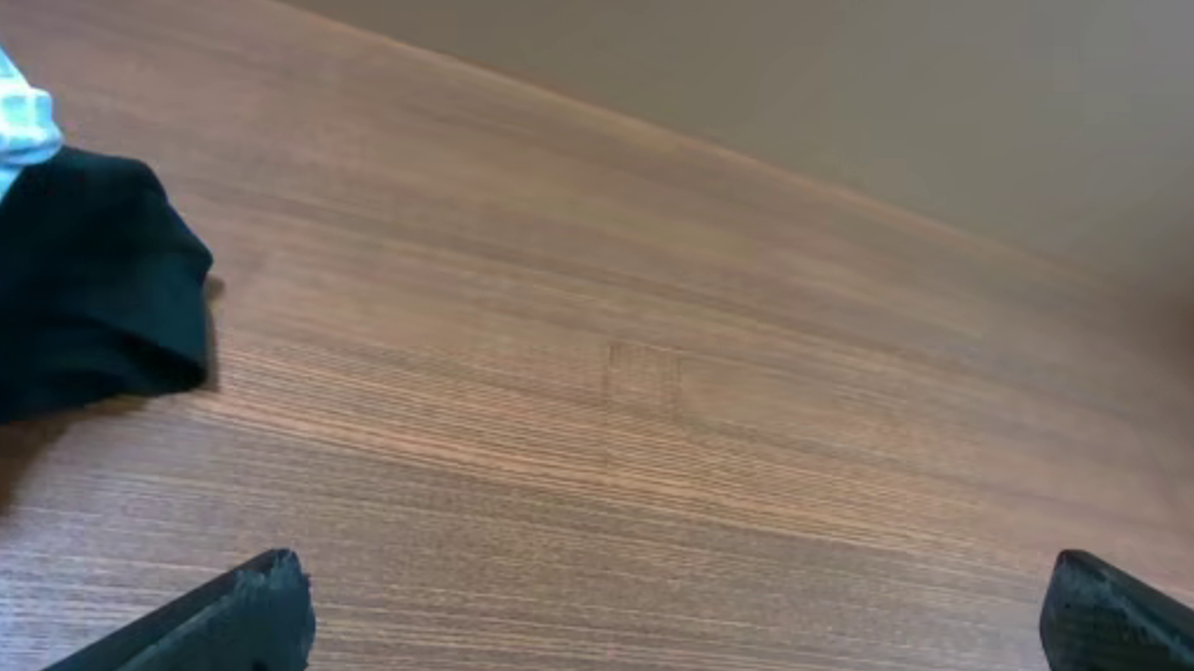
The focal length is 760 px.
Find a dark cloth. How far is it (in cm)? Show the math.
Pixel: (71, 270)
Endpoints: (18, 179), (86, 403)
Span in pixels = sqrt((86 - 18)**2 + (403 - 179)**2) = 234 px
Real span ~ 7.4 cm
Depth = focal length * real span / span in pixels = 760 * 7.4 / 234 = 24.0 cm
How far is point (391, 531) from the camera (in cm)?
26.3
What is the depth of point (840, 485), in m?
0.369
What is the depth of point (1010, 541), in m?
0.385
